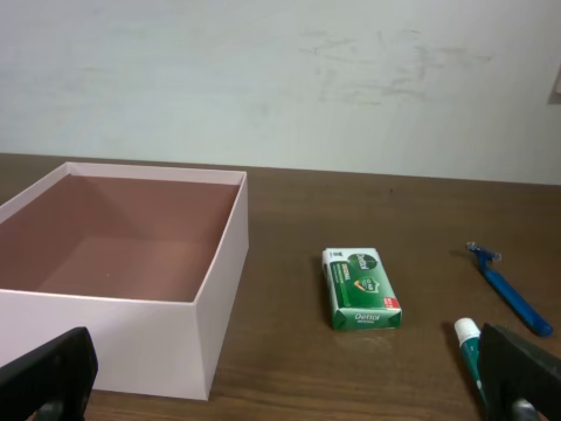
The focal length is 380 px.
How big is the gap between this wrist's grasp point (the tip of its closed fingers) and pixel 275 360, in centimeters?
21.8

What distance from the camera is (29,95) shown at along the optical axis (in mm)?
612

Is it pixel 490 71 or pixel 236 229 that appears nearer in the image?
pixel 236 229

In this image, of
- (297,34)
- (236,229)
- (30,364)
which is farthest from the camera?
(297,34)

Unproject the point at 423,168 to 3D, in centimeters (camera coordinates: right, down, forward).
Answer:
(23.1, -6.7, 61.3)

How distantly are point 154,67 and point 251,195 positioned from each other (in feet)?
0.820

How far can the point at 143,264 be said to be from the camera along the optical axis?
397 mm

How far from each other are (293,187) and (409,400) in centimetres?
35.2

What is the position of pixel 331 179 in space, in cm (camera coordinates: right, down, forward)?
(8.0, -4.9, 59.8)

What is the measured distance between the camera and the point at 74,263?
1.303 ft

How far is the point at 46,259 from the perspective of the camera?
37.2cm

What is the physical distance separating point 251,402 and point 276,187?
1.138 ft

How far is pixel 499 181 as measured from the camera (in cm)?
61.1

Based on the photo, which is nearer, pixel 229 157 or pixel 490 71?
pixel 490 71

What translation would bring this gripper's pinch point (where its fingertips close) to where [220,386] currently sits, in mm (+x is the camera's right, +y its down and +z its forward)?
(-43, 93, 179)

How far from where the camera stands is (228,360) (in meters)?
0.295

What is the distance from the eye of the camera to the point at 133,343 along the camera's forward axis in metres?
0.234

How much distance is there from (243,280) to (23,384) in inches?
12.20

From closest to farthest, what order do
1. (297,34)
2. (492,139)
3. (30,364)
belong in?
1. (30,364)
2. (297,34)
3. (492,139)

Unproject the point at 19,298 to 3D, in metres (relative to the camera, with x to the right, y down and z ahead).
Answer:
(-0.156, 0.053, 0.224)

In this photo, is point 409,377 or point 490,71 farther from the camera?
point 490,71

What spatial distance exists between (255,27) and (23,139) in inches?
17.76

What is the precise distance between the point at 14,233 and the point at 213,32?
37.6 cm

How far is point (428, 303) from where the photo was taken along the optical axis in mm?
357

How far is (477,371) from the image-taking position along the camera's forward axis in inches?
3.43

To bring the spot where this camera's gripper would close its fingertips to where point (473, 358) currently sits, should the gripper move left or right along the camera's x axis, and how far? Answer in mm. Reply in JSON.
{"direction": "right", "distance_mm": 46}

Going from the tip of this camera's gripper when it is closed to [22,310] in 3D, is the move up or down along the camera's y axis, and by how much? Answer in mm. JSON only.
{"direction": "down", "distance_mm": 27}
